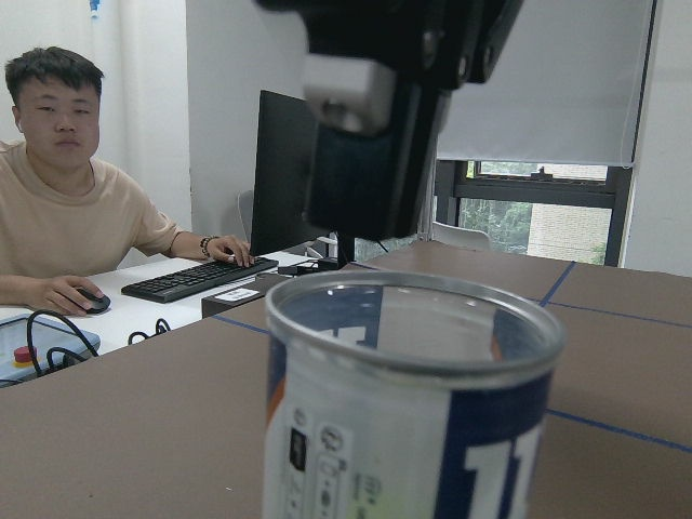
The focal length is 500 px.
- How much larger is the depth of pixel x=34, y=271 than that of pixel x=344, y=155? Reply in plain English.
- 106.3 cm behind.
- How far does the camera sit from pixel x=399, y=440? Reply in plain English.
- It's 14.5 cm away.
- How far from the camera would you say pixel x=420, y=390 is? Reply in plain English.
- It's roughly 11.0 cm from the lens.
